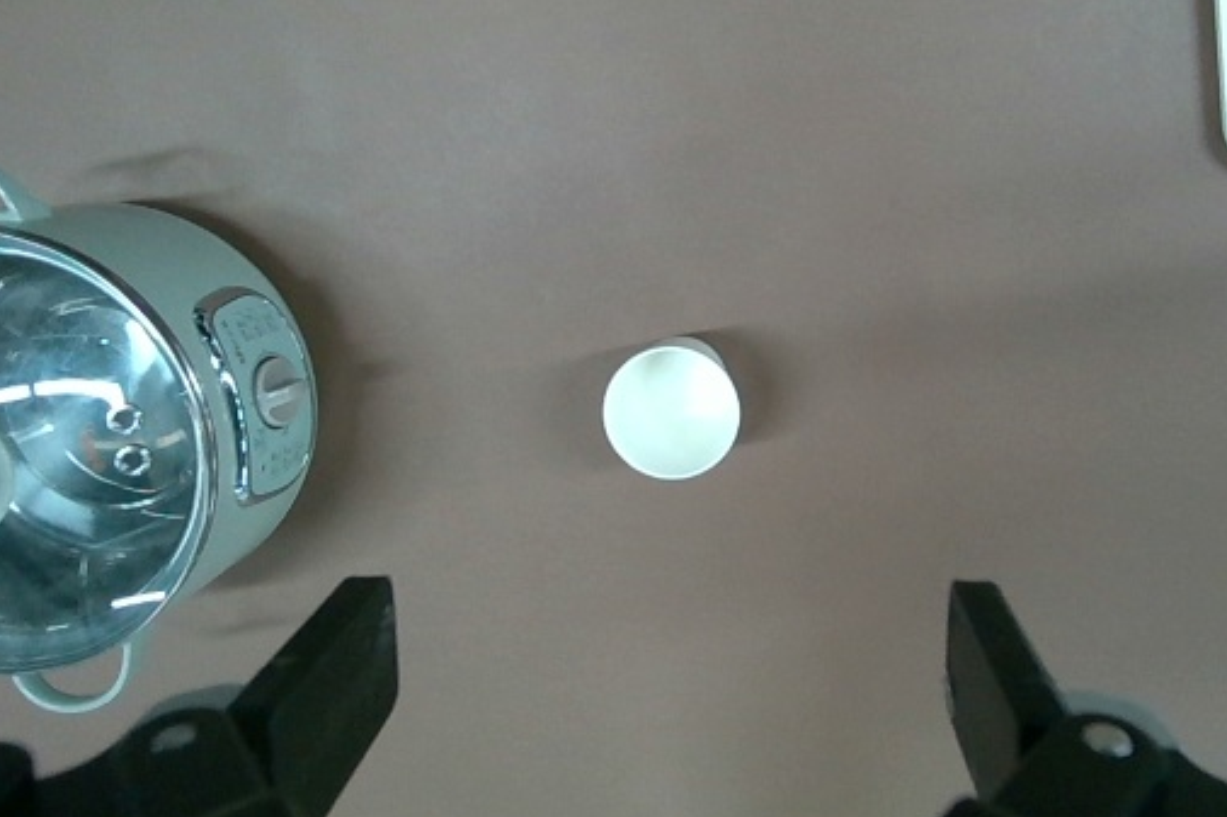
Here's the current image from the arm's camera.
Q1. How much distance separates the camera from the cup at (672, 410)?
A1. Estimated at 54.6 cm.

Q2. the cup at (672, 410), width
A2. Best guess: 7.9 cm.

